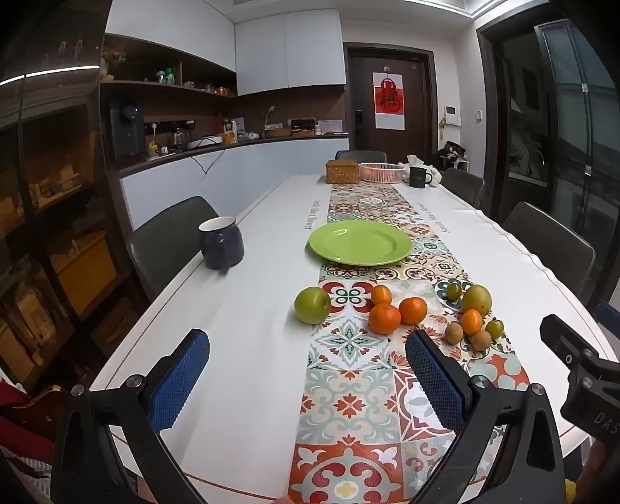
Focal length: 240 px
Tell me the width of the apple at 313,303 in the real world. -> Approx. 47mm.
Based on this photo, what's the distance between the orange at 384,317 and the dark blue mug at 223,251? -> Approx. 300mm.
Identify the one closer to the camera: the green plate at 358,242 or the dark blue mug at 223,251. -> The dark blue mug.
what depth is the wicker box at 341,170 at -> Approx. 1068mm.
